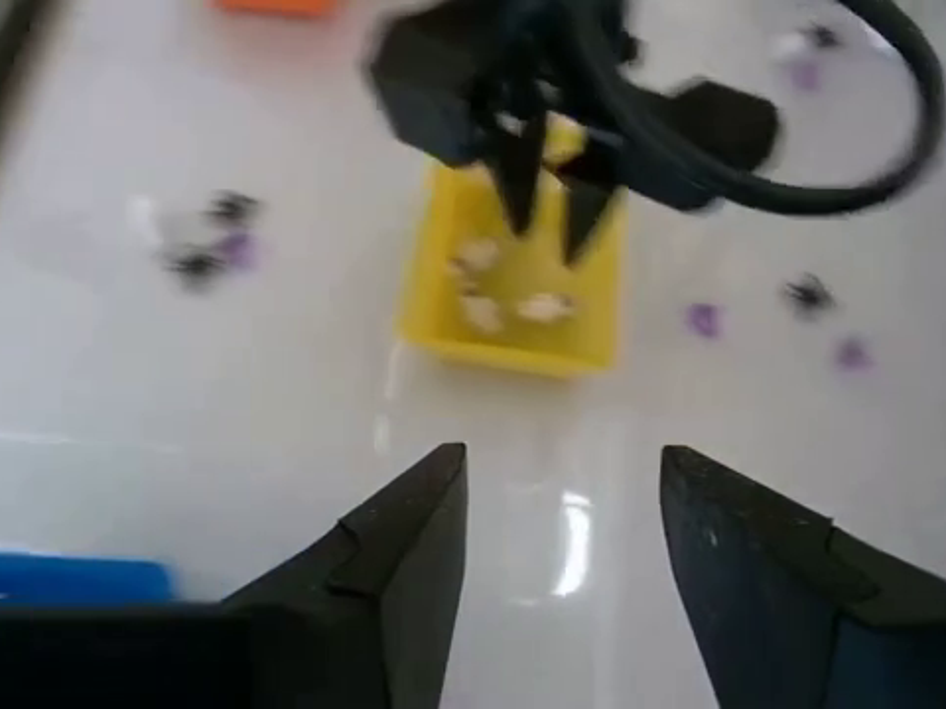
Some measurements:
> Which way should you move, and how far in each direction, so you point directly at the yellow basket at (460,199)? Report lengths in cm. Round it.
left 4; up 1
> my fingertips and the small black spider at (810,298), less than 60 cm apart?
yes
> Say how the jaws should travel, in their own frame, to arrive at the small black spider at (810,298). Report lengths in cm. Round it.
right 19; down 5; forward 31
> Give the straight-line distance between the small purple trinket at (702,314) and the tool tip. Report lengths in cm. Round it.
32
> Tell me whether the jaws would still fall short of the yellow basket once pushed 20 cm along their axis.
yes
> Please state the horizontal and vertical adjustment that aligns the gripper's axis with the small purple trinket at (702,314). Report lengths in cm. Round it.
right 11; down 6
